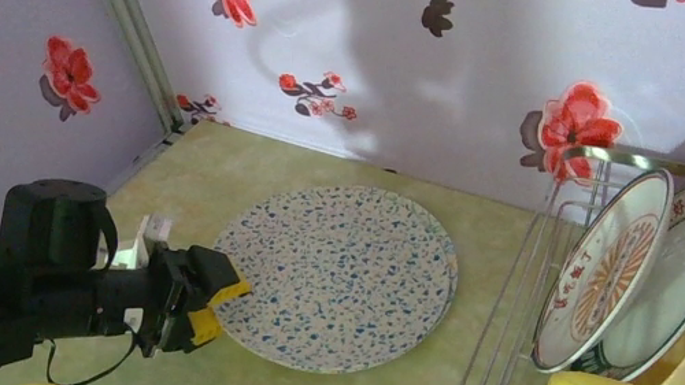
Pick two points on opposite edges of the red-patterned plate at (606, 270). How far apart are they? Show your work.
True size ≈ 17.4 cm
Edges: (542, 371), (666, 172)
Size in pixels = √((666 - 542)² + (371 - 172)²) = 234 px
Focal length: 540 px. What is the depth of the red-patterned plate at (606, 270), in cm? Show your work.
Distance = focal length · true size / size in pixels = 540 · 17.4 / 234 = 40.2 cm
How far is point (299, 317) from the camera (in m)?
0.537
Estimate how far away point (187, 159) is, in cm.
79.4
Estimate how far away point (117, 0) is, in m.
0.754
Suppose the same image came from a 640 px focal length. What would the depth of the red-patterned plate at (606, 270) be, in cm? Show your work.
Distance = focal length · true size / size in pixels = 640 · 17.4 / 234 = 47.6 cm
